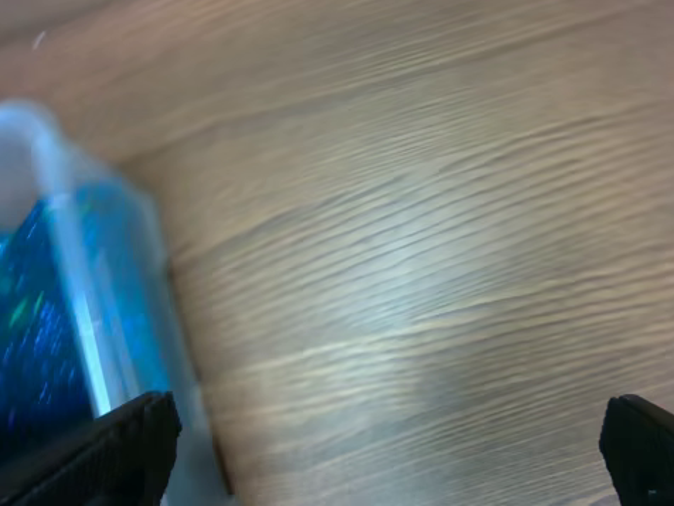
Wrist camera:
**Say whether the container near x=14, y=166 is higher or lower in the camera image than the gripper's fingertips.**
The container near x=14, y=166 is higher in the camera image.

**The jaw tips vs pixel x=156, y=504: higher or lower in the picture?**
The jaw tips are higher in the picture.

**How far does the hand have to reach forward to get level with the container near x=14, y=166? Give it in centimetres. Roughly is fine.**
24 cm along the approach axis.

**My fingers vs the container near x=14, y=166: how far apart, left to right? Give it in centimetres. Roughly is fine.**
It comes to 26 cm left.

